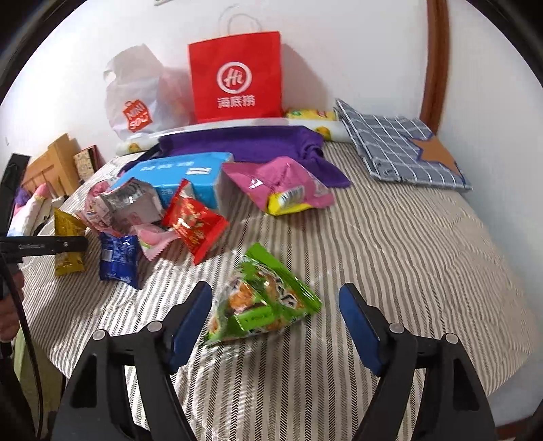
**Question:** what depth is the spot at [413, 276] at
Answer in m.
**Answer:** approximately 0.169 m

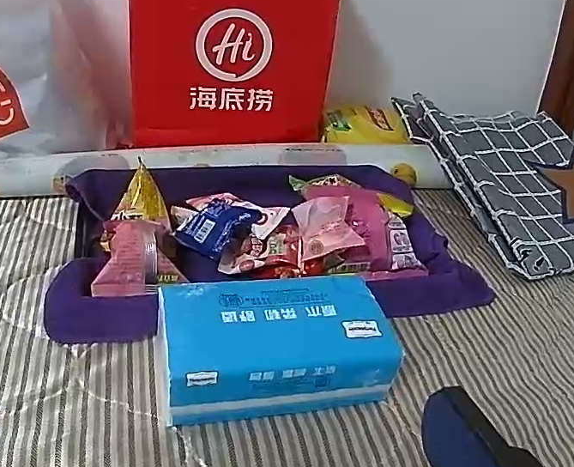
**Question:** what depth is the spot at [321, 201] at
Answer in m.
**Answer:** approximately 0.471 m

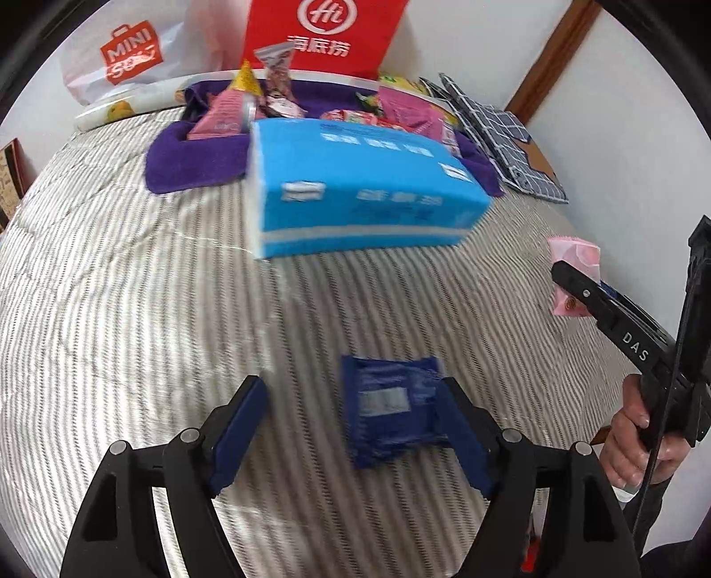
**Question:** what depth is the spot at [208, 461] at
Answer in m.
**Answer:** approximately 0.061 m

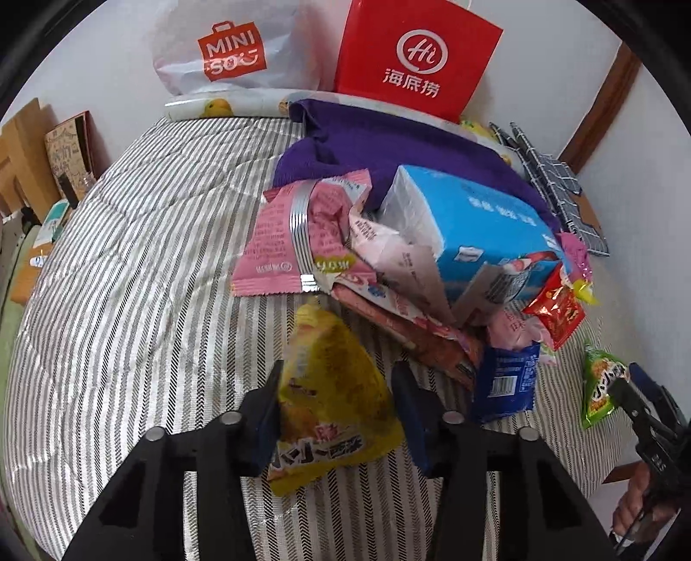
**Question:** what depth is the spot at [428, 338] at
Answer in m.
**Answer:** approximately 0.126 m

